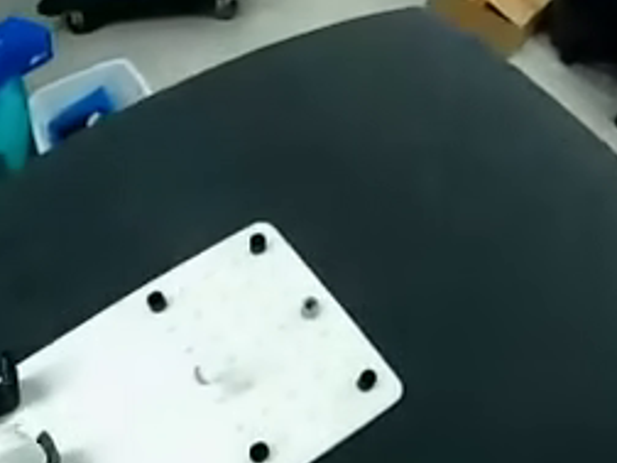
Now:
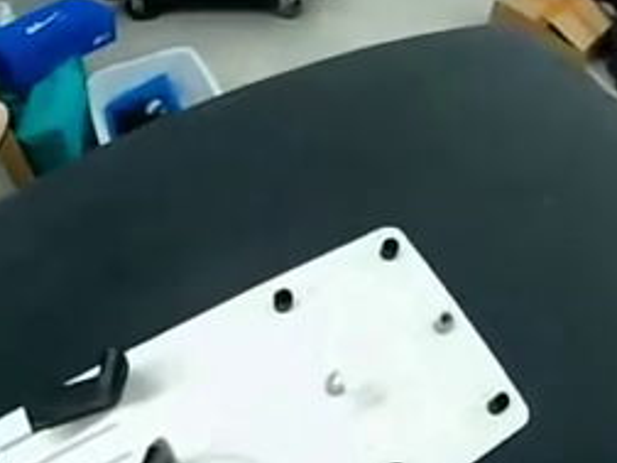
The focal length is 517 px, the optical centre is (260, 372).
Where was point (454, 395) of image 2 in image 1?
[322, 376]
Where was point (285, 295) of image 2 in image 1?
[157, 296]
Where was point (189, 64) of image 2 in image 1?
[125, 75]
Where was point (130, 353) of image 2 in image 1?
[23, 362]
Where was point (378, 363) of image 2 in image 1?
[247, 352]
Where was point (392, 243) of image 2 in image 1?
[260, 238]
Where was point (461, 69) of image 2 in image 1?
[350, 61]
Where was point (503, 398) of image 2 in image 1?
[370, 374]
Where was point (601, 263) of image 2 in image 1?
[488, 235]
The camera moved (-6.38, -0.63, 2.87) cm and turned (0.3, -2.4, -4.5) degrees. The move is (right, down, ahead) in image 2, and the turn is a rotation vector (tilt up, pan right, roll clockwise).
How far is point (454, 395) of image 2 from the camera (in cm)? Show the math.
Same point in image 1: (322, 376)
Lens distortion: too large to triangulate
Depth by eye ≈ 29.2 cm
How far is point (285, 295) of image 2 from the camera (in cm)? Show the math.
Same point in image 1: (157, 296)
Lens distortion: small
Corrected for the turn = (157, 296) rotated by (-0.3, 2.4, 4.5) degrees = (185, 292)
Parallax in x = 185 - 285 = -100 px
Pixels from centre = 185 - 260 = -75 px
Depth = (focal length · move right - pixels from centre · move ahead) / parallax = (517 · (-6.38) - (-75) · 2.87) / (-100) = (-3298.46 - (-215.25)) / (-100) = -3083.21 / (-100) = 30.8 cm
